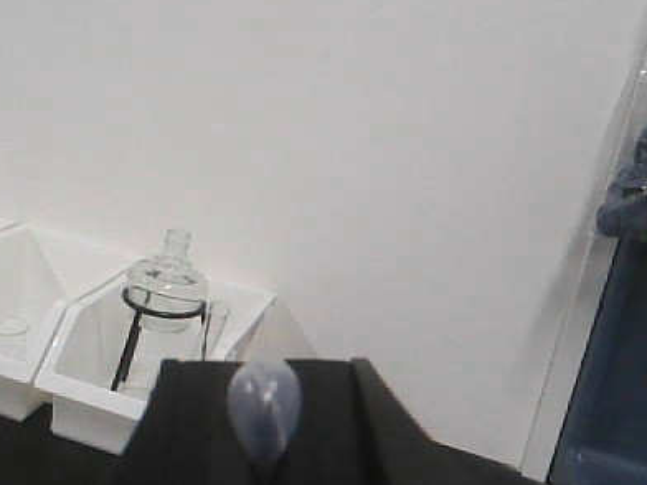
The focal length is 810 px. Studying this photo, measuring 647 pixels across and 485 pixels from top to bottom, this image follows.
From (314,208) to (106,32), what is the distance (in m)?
0.297

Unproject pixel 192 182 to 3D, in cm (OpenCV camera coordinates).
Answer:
(-14.4, -6.5, 88.3)

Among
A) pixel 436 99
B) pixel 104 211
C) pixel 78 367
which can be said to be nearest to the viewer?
pixel 78 367

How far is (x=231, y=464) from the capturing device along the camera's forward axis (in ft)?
0.303

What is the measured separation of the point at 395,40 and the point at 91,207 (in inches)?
15.16

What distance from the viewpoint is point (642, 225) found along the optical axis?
71.6cm

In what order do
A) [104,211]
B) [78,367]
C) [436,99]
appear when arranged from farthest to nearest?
[104,211] → [436,99] → [78,367]

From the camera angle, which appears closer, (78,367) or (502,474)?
(78,367)

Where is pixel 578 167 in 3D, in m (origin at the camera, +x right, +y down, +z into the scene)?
(0.244, -0.073, 0.806)

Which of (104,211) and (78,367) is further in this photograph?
(104,211)

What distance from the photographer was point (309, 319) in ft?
2.924

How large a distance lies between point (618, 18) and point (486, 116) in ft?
0.477

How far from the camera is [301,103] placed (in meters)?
0.842

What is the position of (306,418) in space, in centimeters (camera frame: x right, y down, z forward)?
(-0.2, 2.2, 10.3)

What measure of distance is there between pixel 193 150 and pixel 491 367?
1.265ft

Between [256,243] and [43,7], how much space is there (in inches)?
13.80

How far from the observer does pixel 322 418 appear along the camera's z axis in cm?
10.3

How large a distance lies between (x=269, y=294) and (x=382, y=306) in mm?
121

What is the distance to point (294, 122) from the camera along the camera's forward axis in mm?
848

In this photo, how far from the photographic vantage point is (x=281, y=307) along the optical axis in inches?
35.24

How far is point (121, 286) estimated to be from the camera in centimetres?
82.4

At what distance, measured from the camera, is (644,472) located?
808mm

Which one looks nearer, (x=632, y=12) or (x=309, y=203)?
(x=632, y=12)
